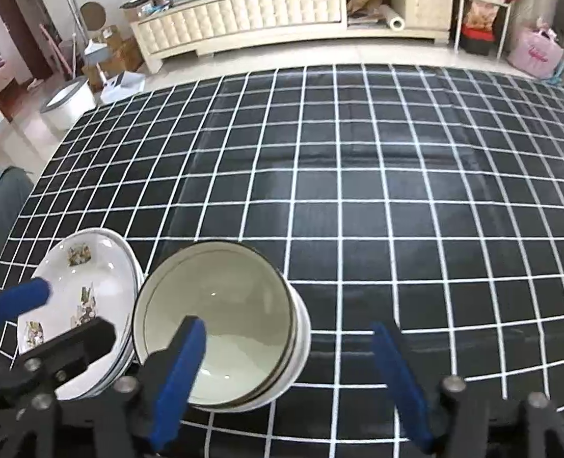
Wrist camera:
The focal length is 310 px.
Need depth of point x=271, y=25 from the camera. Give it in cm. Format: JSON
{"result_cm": 135.2}
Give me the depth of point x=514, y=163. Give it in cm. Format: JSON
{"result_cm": 31.7}
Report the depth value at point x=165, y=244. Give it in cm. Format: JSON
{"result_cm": 32.5}
